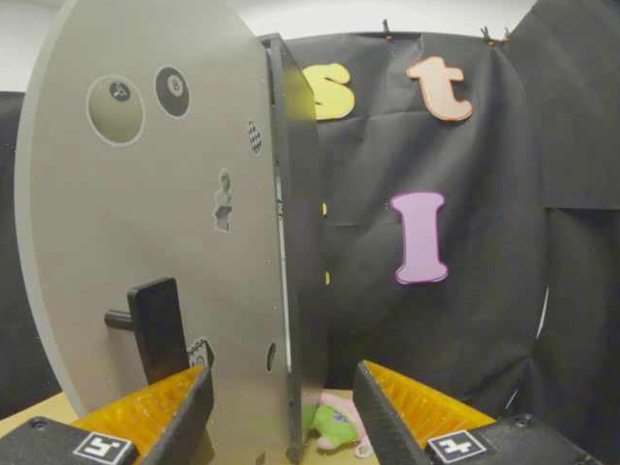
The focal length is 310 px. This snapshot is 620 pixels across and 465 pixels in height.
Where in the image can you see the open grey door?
(149, 215)

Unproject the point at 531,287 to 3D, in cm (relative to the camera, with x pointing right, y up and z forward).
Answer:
(74.8, -19.3, 81.8)

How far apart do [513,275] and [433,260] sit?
299 millimetres

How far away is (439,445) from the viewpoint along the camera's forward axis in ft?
0.232

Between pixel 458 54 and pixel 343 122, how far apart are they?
0.555 m

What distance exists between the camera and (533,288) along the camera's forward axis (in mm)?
814

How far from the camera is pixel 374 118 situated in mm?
943

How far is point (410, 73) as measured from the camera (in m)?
0.889

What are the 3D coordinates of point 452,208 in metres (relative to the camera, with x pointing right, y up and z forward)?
(0.446, 0.091, 0.893)

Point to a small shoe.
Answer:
[337, 425]

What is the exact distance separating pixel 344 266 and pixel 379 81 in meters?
0.736

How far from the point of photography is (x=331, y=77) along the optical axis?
0.973 m

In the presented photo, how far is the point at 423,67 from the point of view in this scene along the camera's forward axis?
2.859ft

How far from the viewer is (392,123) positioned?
92.9 cm

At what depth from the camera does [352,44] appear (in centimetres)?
93.8

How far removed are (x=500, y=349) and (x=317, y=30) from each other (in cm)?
148.8
